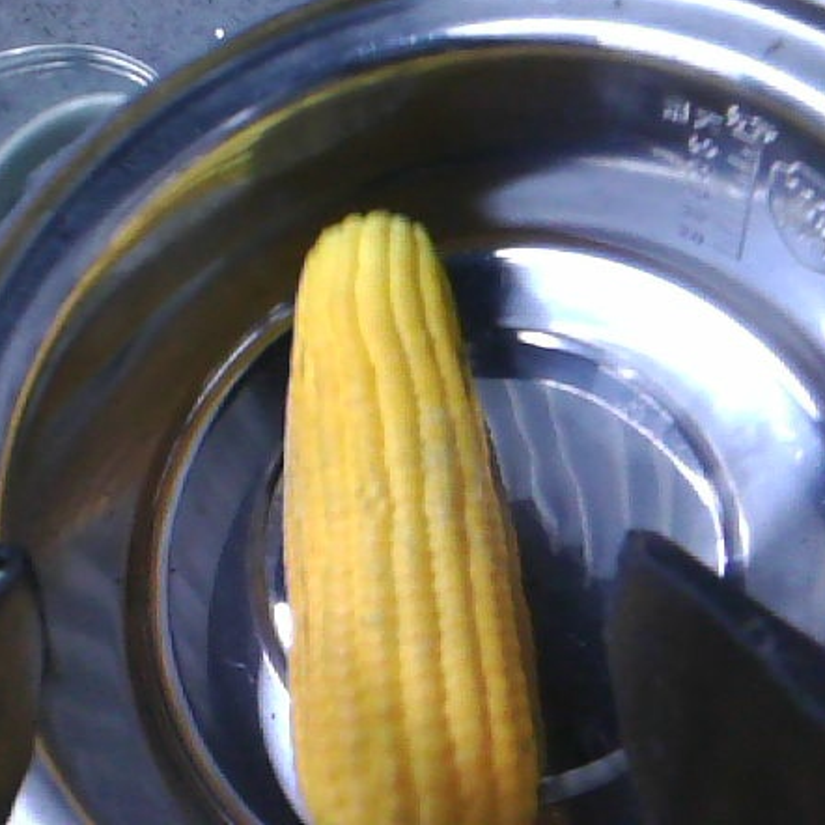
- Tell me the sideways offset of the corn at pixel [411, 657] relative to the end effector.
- Compared with the fingertips, the corn at pixel [411, 657] sits off to the side by 20 mm to the right.
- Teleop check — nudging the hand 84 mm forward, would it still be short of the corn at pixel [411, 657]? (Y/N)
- N
